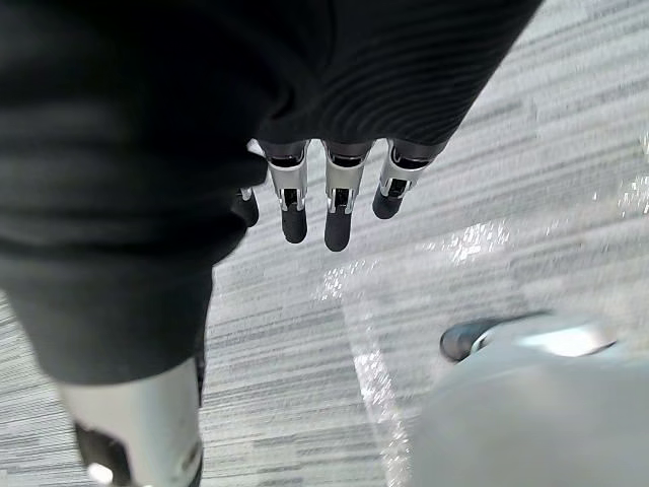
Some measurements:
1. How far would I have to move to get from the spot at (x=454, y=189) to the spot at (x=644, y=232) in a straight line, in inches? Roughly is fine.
Approximately 11 in.
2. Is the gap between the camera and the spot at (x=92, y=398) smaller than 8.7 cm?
Yes.
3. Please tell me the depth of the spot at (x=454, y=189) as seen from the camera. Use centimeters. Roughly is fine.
Approximately 53 cm.
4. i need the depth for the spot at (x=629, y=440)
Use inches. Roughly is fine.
Approximately 7 in.
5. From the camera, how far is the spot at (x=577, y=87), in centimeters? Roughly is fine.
Approximately 49 cm.
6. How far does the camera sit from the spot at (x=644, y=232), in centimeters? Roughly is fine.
Approximately 44 cm.
